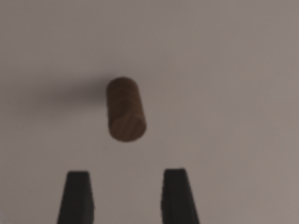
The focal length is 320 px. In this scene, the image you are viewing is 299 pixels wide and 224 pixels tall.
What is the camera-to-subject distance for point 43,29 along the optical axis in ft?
0.622

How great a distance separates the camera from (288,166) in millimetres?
304

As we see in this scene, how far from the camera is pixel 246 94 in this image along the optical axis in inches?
9.56

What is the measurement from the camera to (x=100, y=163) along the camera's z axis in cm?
26.3

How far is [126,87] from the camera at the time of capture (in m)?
0.206

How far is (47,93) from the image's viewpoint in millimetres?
217
